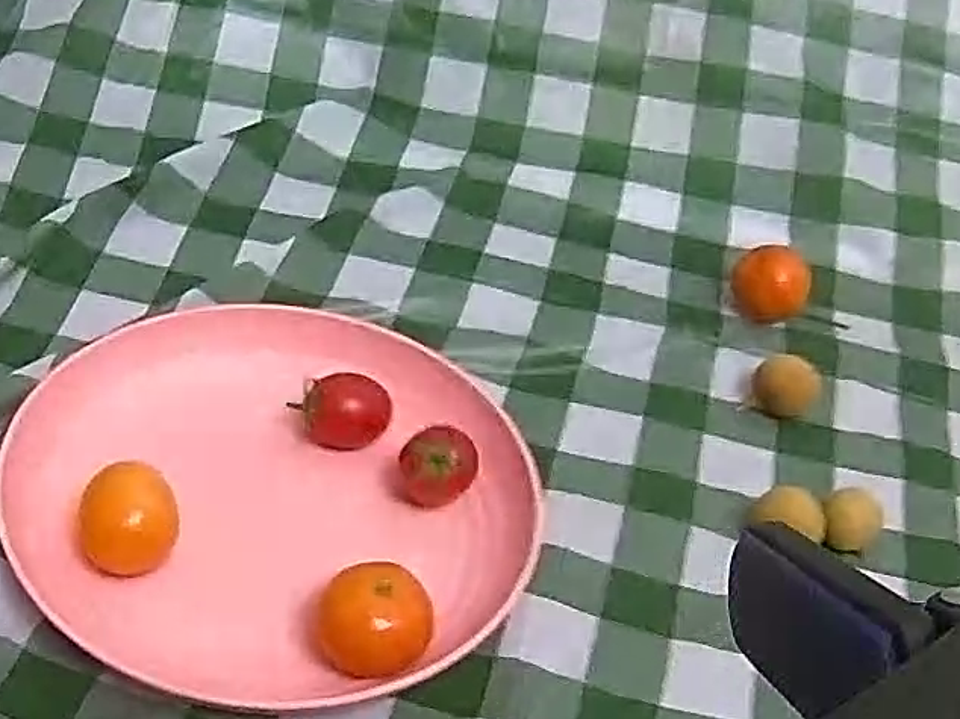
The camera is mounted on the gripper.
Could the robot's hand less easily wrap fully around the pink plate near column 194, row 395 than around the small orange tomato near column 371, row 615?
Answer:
yes
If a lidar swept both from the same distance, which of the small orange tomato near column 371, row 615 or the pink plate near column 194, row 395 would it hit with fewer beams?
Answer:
the small orange tomato
